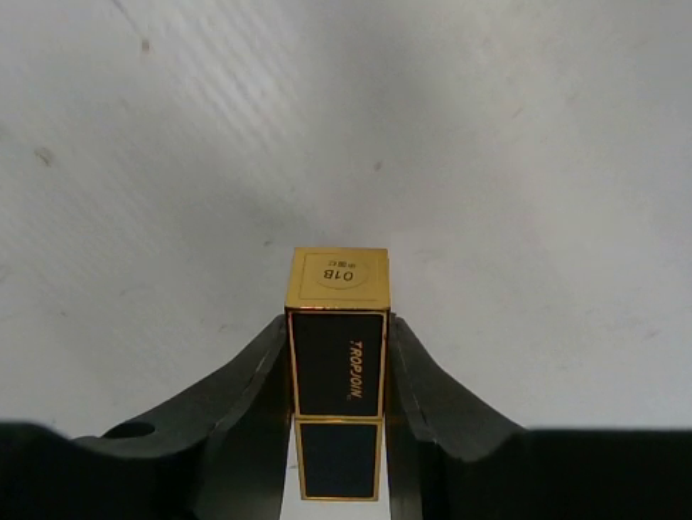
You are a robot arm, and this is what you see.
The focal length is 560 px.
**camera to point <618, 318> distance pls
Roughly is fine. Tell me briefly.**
About 0.20 m.

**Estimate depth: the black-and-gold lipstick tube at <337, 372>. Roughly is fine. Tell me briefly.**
Approximately 0.12 m.

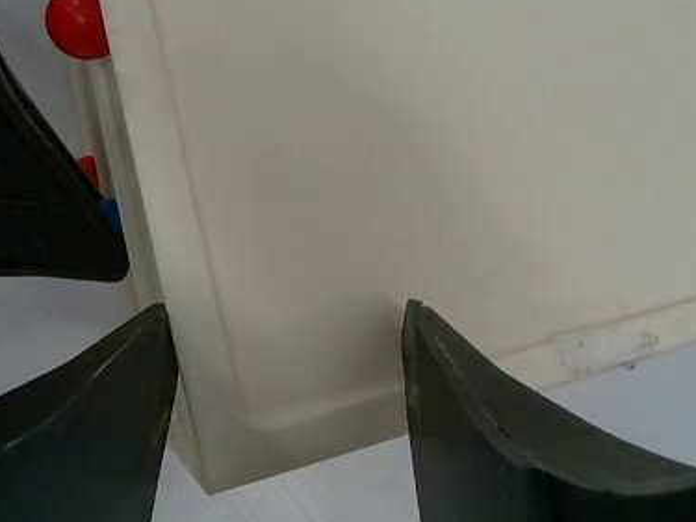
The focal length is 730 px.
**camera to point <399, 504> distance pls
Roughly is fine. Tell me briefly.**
About 0.39 m.

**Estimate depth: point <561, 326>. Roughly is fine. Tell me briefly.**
Approximately 0.16 m.

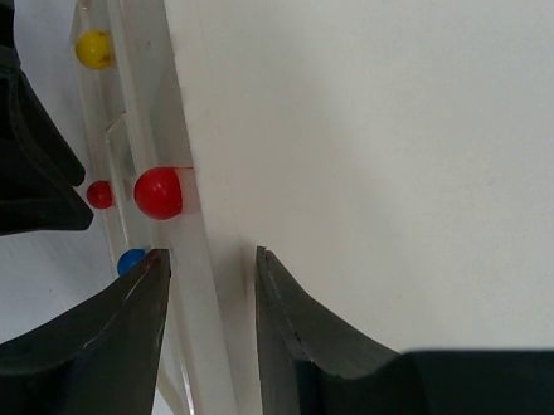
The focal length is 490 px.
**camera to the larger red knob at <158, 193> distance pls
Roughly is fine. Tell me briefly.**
About 0.16 m.

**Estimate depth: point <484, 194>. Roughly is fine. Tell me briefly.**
Approximately 0.20 m.

